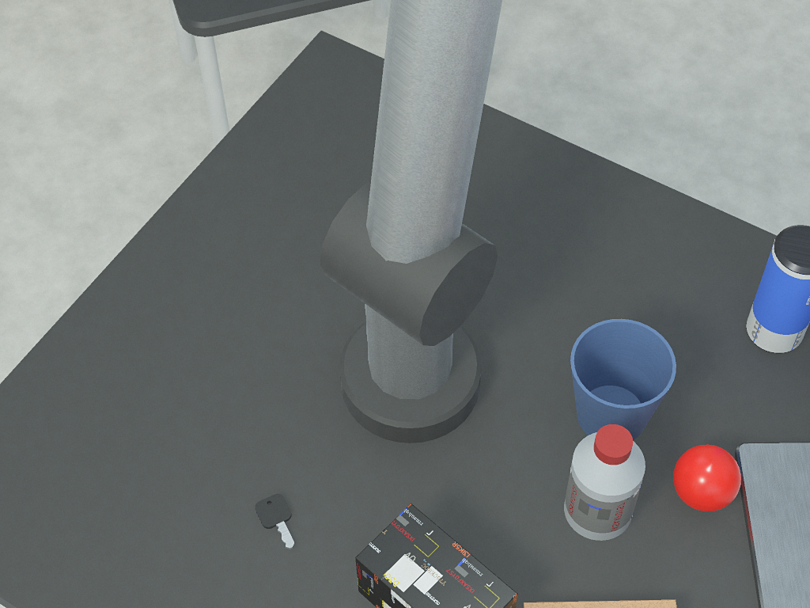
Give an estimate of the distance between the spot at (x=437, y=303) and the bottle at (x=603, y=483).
about 0.20 metres

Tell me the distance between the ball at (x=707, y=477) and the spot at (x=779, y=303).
about 0.18 metres

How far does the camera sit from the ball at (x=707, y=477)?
about 1.18 metres

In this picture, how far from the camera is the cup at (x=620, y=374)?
about 1.27 metres

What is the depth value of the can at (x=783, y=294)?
about 1.23 metres

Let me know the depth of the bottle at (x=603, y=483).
about 1.13 metres

